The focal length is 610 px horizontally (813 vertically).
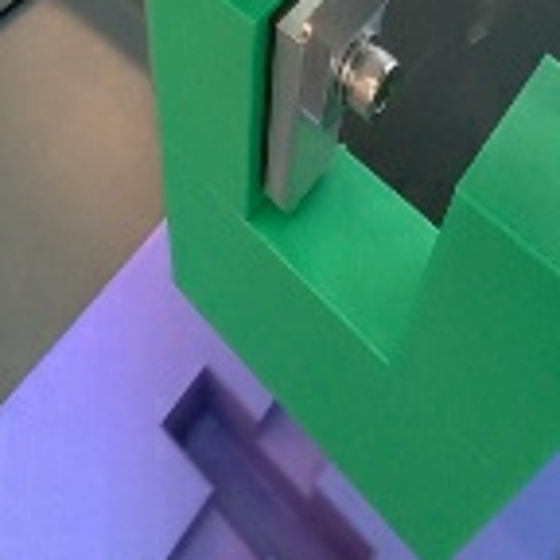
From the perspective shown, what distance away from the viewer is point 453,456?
0.453ft

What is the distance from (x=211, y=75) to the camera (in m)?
0.123

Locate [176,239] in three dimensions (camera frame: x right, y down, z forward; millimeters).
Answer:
(-30, -9, 176)

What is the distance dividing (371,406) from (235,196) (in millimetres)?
50

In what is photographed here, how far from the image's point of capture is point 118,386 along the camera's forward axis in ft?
0.980

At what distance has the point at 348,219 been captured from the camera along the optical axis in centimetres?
14.8

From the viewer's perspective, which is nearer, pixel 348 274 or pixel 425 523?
pixel 348 274

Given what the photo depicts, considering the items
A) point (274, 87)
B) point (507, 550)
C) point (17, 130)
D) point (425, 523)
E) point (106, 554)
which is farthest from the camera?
point (17, 130)

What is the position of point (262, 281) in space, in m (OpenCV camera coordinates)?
(-0.005, 0.000, 0.154)

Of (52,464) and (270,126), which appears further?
(52,464)

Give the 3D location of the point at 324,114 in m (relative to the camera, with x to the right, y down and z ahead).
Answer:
(0.008, -0.024, 0.119)

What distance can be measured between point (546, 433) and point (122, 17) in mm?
444

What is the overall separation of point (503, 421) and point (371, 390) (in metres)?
0.034

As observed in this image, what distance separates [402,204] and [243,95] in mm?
50

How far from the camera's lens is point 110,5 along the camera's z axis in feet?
1.583

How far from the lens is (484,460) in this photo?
0.131 m

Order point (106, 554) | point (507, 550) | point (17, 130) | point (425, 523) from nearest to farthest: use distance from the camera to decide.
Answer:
point (425, 523)
point (106, 554)
point (507, 550)
point (17, 130)

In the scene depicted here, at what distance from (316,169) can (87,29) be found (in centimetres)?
39.0

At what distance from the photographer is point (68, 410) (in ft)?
0.951

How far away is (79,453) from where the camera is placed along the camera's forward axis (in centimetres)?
28.3

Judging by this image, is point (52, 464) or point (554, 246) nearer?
point (554, 246)

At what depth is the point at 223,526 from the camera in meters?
0.299

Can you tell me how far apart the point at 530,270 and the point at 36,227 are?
358 millimetres
